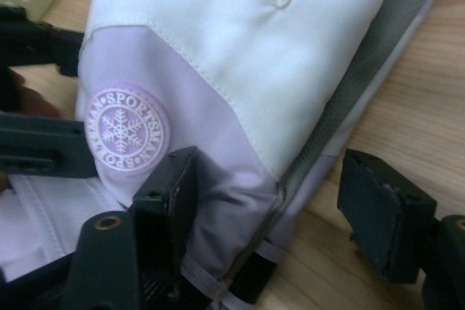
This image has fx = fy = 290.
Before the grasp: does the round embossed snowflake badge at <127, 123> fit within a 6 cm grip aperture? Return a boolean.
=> true
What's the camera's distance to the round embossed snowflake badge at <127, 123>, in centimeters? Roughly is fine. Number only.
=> 9
